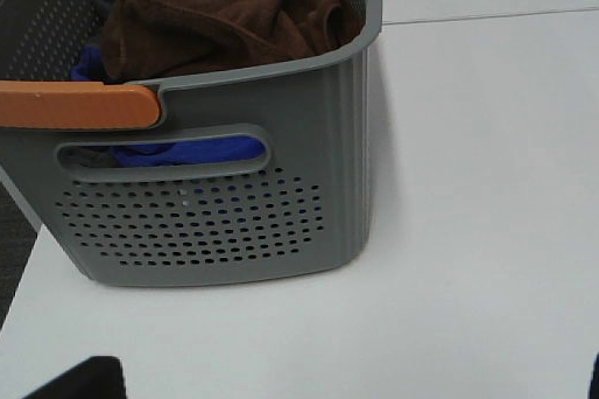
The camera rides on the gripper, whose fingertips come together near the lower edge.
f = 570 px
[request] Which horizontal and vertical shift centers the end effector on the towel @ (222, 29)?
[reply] The move is 96 millimeters left and 69 millimeters up.
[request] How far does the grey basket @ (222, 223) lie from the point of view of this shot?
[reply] 381 millimeters from the camera.
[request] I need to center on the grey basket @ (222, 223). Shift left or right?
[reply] I'd say left.
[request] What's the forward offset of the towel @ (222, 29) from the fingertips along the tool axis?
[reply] The towel @ (222, 29) is 359 millimeters ahead.
